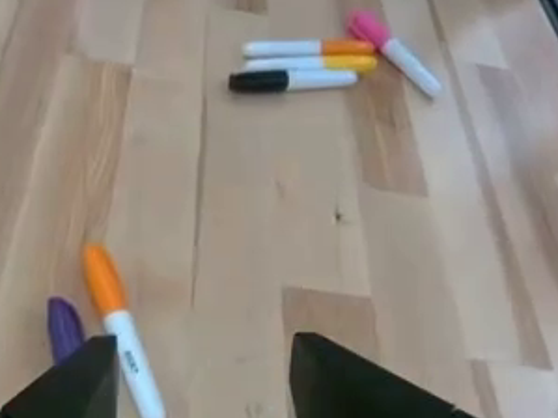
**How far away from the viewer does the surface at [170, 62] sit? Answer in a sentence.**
The photo places the surface at [170, 62] at a depth of 15.0 in.

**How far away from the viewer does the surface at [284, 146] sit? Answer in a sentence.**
The photo places the surface at [284, 146] at a depth of 14.3 in.

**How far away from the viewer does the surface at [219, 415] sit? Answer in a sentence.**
The photo places the surface at [219, 415] at a depth of 9.7 in.

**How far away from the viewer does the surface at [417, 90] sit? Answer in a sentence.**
The photo places the surface at [417, 90] at a depth of 17.1 in.

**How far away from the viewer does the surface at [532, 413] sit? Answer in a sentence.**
The photo places the surface at [532, 413] at a depth of 11.7 in.

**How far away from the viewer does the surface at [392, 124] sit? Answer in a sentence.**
The photo places the surface at [392, 124] at a depth of 15.9 in.

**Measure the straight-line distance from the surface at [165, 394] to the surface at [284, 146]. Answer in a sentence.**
Taking depth into account, the surface at [165, 394] and the surface at [284, 146] are 6.7 in apart.

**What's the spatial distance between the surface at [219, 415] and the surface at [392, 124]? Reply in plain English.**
Straight-line distance, the surface at [219, 415] to the surface at [392, 124]: 9.0 in.

